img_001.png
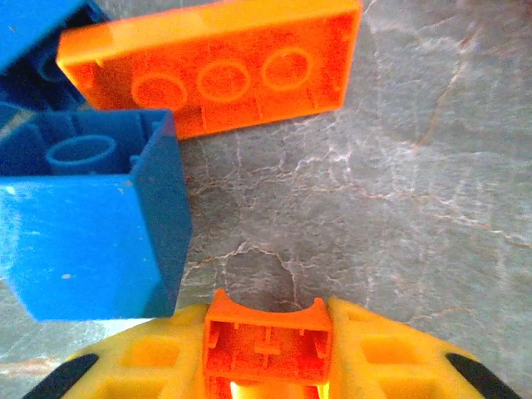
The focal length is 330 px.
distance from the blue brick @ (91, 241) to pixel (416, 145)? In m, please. roughly 0.091 metres
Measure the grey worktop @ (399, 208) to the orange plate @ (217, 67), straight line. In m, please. Straight line: 0.068 metres.
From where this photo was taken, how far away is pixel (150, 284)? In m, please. Estimated at 0.068 metres.
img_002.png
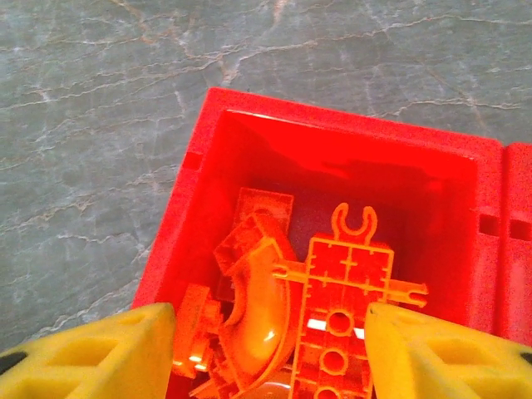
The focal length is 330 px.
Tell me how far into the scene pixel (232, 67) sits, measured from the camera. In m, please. That's 0.236 metres.
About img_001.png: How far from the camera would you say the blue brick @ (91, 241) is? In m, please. The depth is 0.060 metres.
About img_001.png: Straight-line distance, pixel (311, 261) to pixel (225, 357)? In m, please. Approximately 0.038 metres.
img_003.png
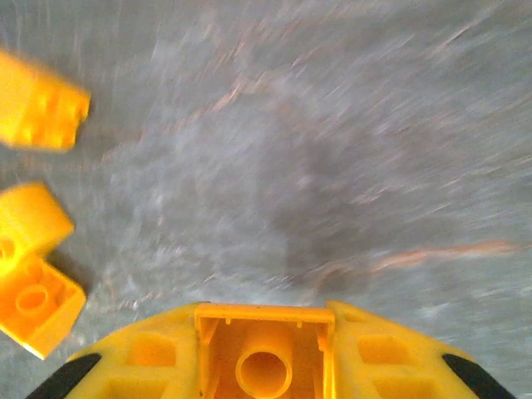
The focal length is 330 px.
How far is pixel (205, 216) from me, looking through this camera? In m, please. Close to 0.157 metres.
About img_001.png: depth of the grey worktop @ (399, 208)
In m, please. About 0.102 metres from the camera.
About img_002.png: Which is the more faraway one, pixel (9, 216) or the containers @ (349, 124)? I'd go with pixel (9, 216).
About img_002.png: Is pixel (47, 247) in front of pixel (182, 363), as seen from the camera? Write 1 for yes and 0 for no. 0
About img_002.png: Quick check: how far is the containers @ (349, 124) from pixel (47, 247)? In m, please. Close to 0.197 metres.
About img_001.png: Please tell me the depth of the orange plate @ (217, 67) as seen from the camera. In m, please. 0.077 metres, roughly.
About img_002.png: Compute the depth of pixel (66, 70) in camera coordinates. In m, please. Somewhere near 0.244 metres.
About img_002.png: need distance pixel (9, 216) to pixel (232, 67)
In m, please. Approximately 0.181 metres.
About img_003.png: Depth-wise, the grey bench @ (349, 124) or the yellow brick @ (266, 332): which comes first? The nearer one is the yellow brick.
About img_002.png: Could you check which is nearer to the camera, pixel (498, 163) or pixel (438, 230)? The nearer one is pixel (498, 163).
